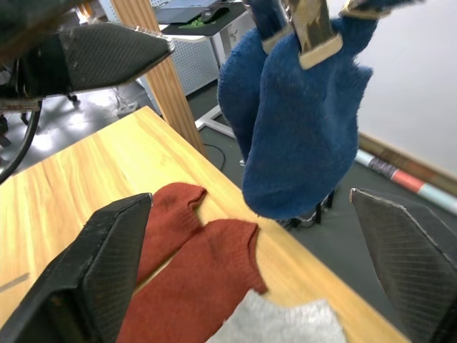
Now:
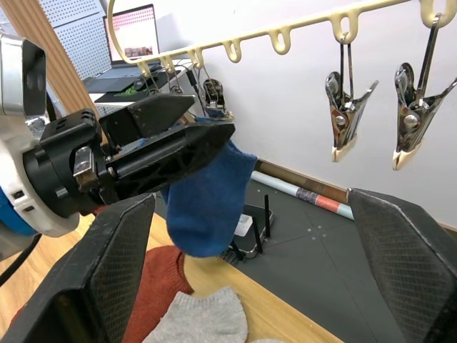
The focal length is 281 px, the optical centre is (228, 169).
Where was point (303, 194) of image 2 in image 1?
[378, 165]
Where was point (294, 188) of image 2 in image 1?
[368, 157]
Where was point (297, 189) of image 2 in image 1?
[371, 158]
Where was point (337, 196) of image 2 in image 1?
[422, 174]
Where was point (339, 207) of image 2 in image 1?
[422, 187]
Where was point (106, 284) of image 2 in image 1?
on the gripper
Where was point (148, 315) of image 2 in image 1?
[208, 312]
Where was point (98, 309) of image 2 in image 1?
on the gripper
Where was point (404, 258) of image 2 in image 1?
on the gripper
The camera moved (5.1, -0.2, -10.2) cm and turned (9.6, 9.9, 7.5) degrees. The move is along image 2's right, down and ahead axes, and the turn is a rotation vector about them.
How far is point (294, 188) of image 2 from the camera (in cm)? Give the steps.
In image 1: (368, 157)
Lens distortion: small
Corrected for the turn = (368, 157) rotated by (-9.6, -9.9, -7.5) degrees = (312, 189)
Shift in x = 312 - 294 = 18 px
Pixels from centre = 312 - 228 = 84 px
Depth = (focal length × move right - pixels from centre × move ahead) / shift = (281 × 5.1 - 84 × (-10.2)) / 18 = (1433.1 - (-856.8)) / 18 = 2289.9 / 18 = 127.2 cm
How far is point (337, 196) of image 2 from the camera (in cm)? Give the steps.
In image 1: (422, 174)
Lens distortion: small
Corrected for the turn = (422, 174) rotated by (-9.6, -9.9, -7.5) degrees = (361, 198)
Shift in x = 361 - 337 = 24 px
Pixels from centre = 361 - 228 = 133 px
Depth = (focal length × move right - pixels from centre × move ahead) / shift = (281 × 5.1 - 133 × (-10.2)) / 24 = (1433.1 - (-1356.6)) / 24 = 2789.7 / 24 = 116.2 cm
